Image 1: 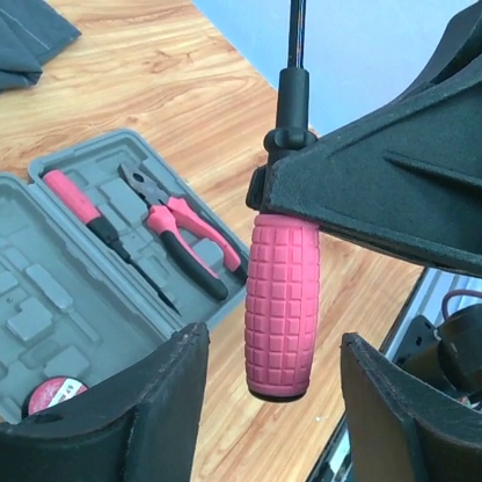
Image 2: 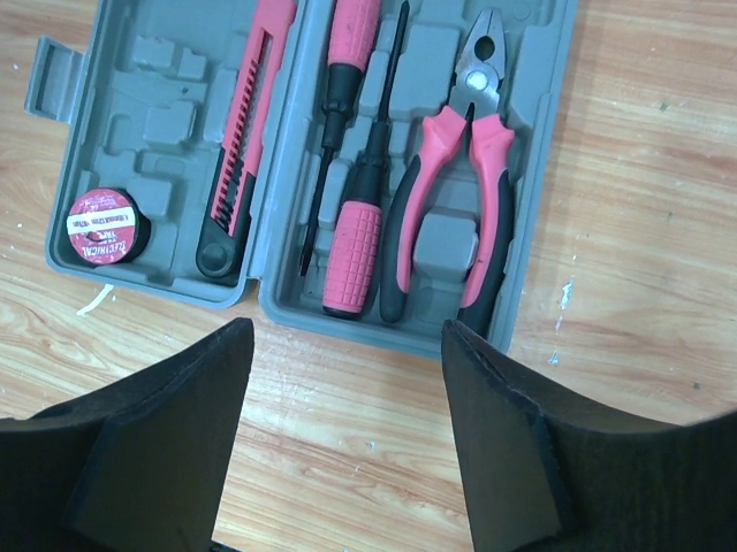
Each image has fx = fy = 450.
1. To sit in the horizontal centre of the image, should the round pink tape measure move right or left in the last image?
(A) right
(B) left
(A)
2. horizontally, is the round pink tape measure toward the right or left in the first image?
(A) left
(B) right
(A)
